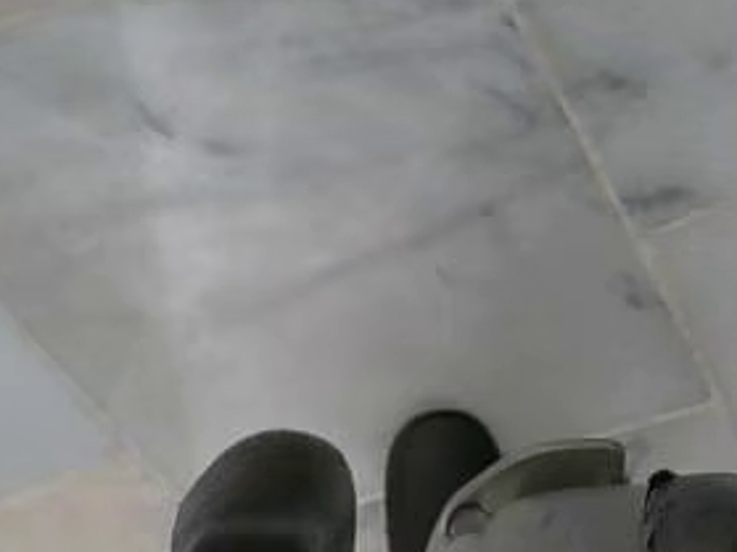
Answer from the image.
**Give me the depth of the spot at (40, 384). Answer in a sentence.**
The spot at (40, 384) has a depth from the camera of 627 mm.

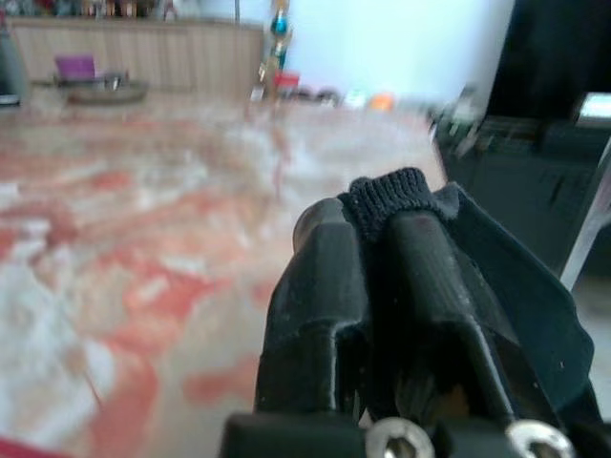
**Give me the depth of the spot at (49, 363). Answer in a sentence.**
The spot at (49, 363) has a depth from the camera of 185 mm.

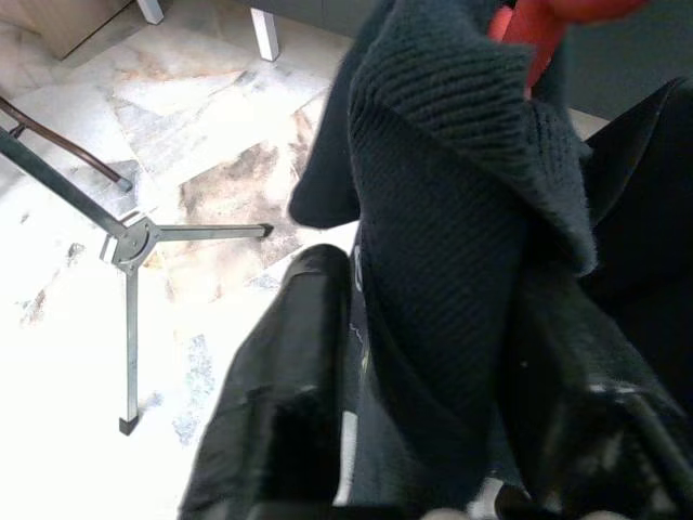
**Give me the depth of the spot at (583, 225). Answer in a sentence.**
The spot at (583, 225) has a depth from the camera of 66 mm.

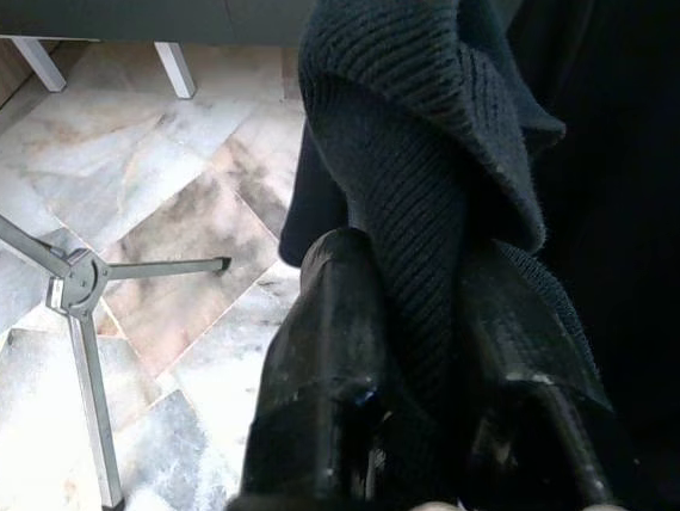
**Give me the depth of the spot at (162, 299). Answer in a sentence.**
The spot at (162, 299) has a depth from the camera of 933 mm.

